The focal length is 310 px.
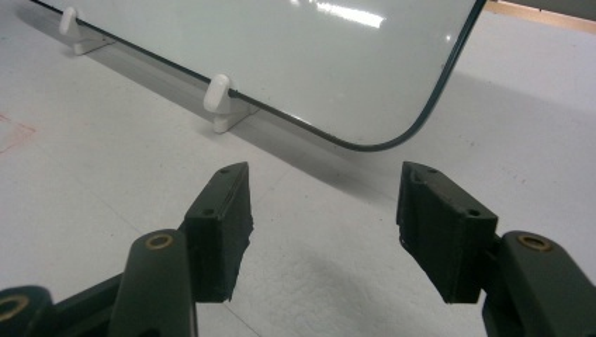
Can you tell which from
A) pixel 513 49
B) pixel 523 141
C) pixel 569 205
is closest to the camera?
pixel 569 205

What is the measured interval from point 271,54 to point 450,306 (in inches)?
6.02

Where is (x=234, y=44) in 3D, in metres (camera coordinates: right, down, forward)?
(-0.038, -0.073, 0.181)

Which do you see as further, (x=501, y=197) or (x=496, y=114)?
(x=496, y=114)

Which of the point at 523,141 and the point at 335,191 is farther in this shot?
the point at 523,141

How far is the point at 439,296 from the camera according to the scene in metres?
0.134

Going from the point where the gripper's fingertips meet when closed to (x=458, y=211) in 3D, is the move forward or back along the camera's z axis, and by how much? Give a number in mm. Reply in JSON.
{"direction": "back", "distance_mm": 41}

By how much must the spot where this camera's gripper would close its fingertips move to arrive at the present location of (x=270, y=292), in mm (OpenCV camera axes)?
(-21, 48, 22)

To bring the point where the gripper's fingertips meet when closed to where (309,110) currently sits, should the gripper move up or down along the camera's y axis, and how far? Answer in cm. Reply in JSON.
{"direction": "up", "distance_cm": 3.8}

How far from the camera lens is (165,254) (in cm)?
6.1

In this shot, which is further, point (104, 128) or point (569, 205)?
point (104, 128)

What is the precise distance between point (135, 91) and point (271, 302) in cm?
18.6

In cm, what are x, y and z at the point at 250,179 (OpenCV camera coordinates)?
(-2.7, 0.6, 17.5)

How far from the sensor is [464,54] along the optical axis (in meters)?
0.271

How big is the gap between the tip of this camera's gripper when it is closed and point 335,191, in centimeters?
6.0

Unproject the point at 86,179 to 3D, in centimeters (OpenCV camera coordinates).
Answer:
(-12.0, 0.6, 17.3)

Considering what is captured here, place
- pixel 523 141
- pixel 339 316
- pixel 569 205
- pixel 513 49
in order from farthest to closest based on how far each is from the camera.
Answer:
1. pixel 513 49
2. pixel 523 141
3. pixel 569 205
4. pixel 339 316

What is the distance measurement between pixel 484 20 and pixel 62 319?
39.8cm

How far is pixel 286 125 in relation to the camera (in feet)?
0.677

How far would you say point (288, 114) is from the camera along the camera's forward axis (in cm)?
16.9

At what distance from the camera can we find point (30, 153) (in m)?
0.185

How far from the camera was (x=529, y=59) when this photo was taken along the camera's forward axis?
0.874 ft

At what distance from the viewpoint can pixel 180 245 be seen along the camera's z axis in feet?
0.207

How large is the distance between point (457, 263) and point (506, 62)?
0.264m

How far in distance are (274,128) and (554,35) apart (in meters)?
0.299

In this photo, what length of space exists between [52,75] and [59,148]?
93mm

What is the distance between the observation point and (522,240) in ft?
0.211
